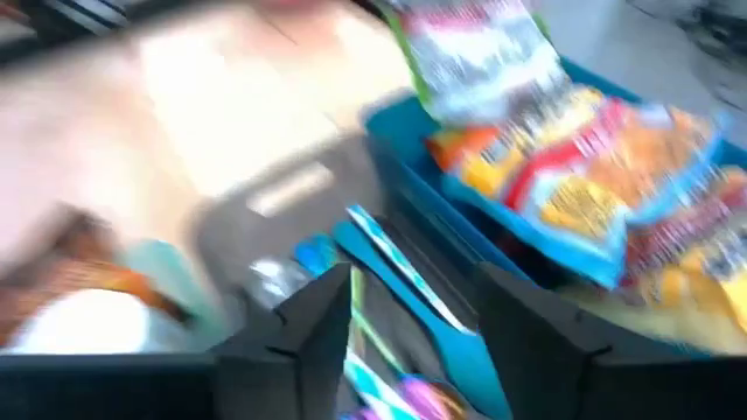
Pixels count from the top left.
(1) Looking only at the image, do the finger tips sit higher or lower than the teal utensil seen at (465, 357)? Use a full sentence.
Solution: In the image, the finger tips appear higher than the teal utensil seen at (465, 357).
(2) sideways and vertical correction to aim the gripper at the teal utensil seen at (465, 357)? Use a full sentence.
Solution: To line the gripper up with the teal utensil seen at (465, 357), it should move 1.8 in right and 4.4 in down.
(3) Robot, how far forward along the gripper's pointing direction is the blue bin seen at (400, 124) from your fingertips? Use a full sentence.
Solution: Projected onto the approach axis, the distance from the fingertips to the blue bin comes to 8.8 in.
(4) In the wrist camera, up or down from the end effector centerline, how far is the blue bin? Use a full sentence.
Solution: The TCP, moving up or down in the tool frame to center on the blue bin, needs to go 0.5 in up.
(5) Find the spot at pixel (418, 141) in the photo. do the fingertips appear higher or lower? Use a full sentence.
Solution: The fingertips are lower in the photo.
